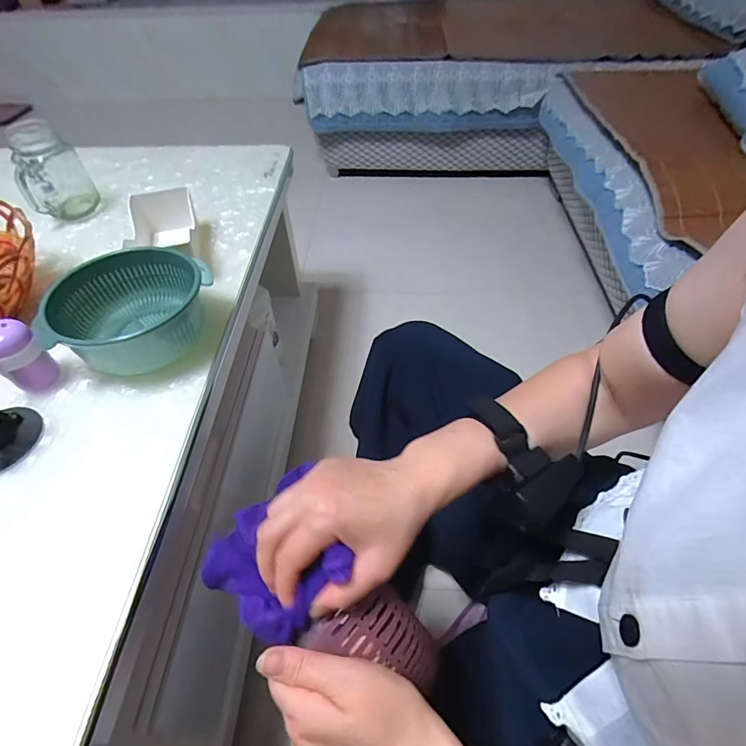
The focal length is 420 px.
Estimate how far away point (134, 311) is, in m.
0.461
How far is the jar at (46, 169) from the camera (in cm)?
66.4
